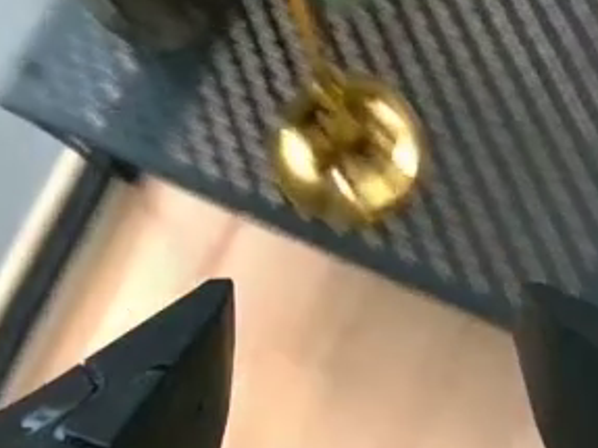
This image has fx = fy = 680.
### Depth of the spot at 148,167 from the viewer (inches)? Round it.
approximately 13 inches

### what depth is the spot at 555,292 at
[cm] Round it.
approximately 10 centimeters

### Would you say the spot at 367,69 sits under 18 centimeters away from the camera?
no

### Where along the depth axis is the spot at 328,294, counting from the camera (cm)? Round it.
approximately 46 centimeters

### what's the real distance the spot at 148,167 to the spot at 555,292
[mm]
approximately 256 millimeters

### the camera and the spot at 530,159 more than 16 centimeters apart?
yes

